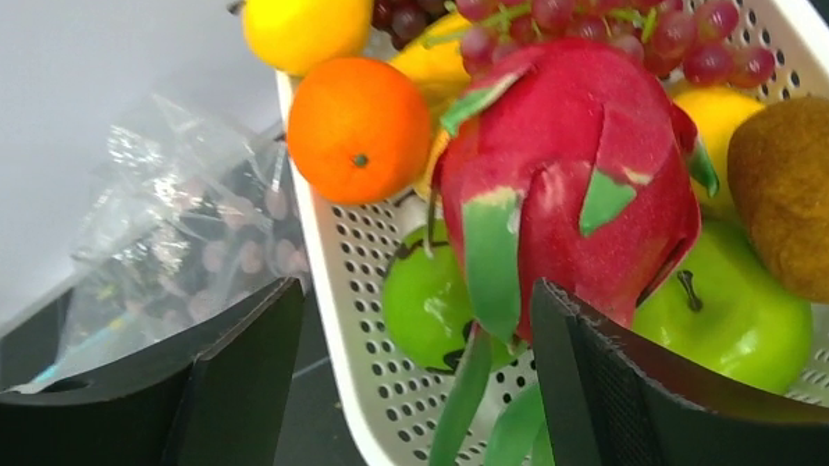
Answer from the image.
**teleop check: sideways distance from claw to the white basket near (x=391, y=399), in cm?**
1.3 cm left or so.

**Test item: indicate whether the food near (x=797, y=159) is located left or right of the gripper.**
My answer: right.

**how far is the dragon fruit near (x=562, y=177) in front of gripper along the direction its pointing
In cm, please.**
The dragon fruit near (x=562, y=177) is 3.7 cm ahead.

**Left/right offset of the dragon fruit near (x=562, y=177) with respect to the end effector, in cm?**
For the dragon fruit near (x=562, y=177): 4.5 cm right.

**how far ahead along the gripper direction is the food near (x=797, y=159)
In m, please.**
Estimated 0.041 m.

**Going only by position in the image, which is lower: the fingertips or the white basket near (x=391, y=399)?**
In the image, the white basket near (x=391, y=399) appears lower than the fingertips.

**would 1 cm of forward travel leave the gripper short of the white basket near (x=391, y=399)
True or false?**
true

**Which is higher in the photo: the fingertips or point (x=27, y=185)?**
In the photo, point (x=27, y=185) appears higher than the fingertips.

